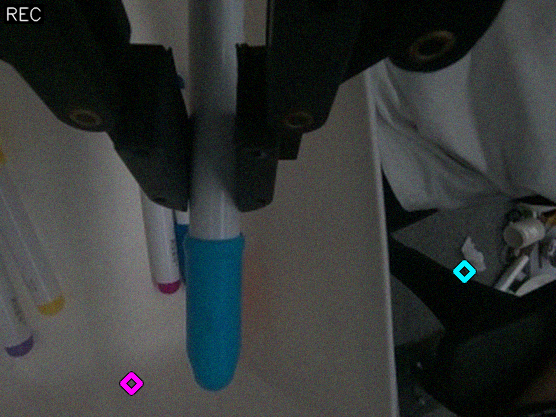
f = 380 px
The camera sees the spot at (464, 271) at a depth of 1.347 m.
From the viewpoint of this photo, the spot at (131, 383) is 0.222 m away.
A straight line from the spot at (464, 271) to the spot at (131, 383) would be 1.346 m long.
